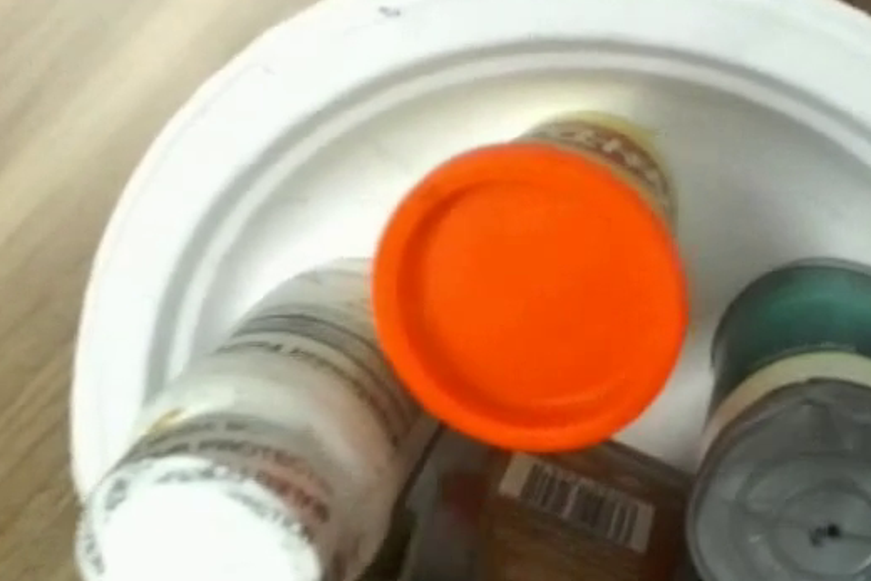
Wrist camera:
### width of the orange lid at (528, 260)? Roughly is fine. Reply in plain English.
I'd put it at 5 centimeters.

### What is the true 3D distance from the plate at (848, 156) to the orange lid at (528, 260)? Roughly is fine. Reply in plain English.
I get 6 centimeters.

